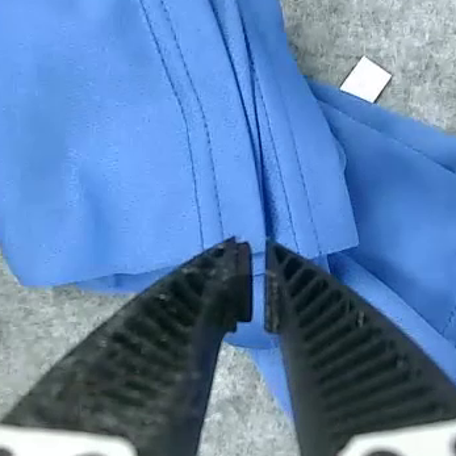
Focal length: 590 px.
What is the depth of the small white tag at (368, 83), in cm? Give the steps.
True size ≈ 1.5 cm
Edges: (350, 71), (383, 93)
Size in the image = √((383 - 350)² + (93 - 71)²) = 40 px
Distance = focal length × true size / size in the image = 590 × 1.5 / 40 = 22.1 cm
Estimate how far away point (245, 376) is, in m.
0.231
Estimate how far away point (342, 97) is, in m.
0.231
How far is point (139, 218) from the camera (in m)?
0.191
